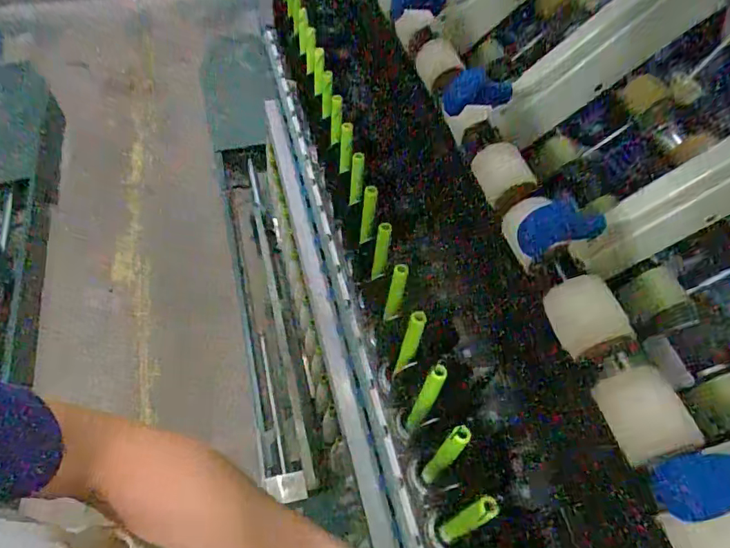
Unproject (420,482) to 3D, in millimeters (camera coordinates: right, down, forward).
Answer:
(70, 264, 628)

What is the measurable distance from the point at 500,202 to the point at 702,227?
171 mm

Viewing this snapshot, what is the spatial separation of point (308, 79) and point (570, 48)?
2.103 feet

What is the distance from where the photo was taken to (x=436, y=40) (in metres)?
0.46

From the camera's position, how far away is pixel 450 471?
55.3 cm

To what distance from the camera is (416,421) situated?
61.7 cm

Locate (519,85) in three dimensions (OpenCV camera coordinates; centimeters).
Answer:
(11.5, -14.2, 38.2)

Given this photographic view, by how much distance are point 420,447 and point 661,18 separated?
49.7cm

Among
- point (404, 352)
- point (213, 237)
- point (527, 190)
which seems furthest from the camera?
point (213, 237)

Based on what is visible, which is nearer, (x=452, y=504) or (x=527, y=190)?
(x=527, y=190)

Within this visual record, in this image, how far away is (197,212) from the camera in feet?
4.47

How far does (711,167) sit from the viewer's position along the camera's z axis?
0.952ft

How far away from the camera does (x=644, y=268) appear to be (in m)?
0.35

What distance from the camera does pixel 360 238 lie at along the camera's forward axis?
744 mm

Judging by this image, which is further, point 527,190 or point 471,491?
point 471,491

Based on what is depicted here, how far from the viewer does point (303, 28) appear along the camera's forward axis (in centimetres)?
74.1

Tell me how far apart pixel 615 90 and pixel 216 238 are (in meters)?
1.17

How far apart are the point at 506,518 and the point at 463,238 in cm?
26.6

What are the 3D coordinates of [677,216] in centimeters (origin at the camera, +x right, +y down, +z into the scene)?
(18.9, -3.5, 31.2)

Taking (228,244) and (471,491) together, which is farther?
(228,244)

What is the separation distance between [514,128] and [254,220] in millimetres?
1209

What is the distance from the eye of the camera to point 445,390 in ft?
1.80

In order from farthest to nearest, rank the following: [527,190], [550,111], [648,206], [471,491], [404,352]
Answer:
[404,352] → [471,491] → [527,190] → [550,111] → [648,206]
